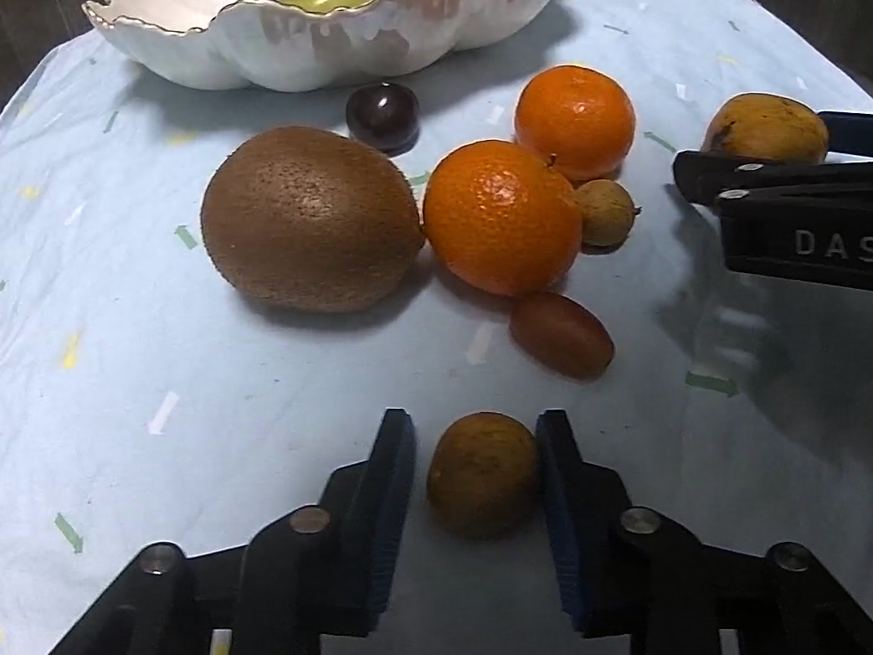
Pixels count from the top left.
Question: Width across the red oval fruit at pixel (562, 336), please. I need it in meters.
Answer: 0.019 m

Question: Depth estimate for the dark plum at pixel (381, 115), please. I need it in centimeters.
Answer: 18.4 cm

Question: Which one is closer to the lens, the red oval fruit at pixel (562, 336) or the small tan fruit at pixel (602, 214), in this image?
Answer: the red oval fruit

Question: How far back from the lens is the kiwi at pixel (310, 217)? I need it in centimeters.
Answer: 11.7 cm

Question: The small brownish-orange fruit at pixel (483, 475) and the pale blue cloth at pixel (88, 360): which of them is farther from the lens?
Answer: the pale blue cloth

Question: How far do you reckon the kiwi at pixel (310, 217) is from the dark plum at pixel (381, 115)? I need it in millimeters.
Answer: 83 mm

